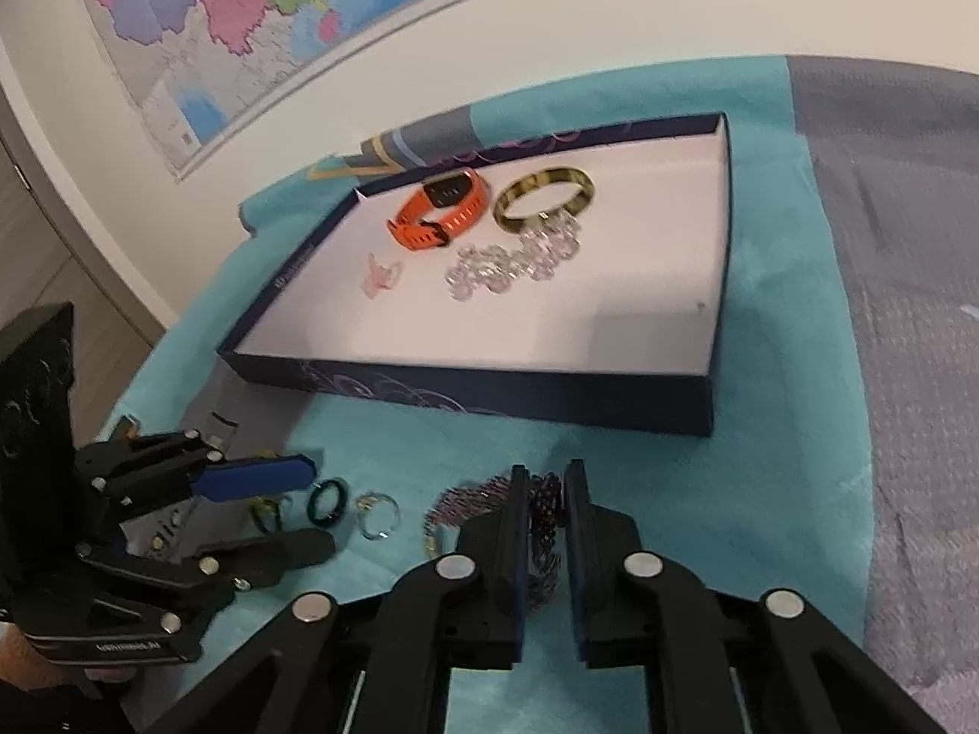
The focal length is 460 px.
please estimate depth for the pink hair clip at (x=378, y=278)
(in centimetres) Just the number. 28.1
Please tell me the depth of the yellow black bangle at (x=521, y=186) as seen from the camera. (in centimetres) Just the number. 28.1
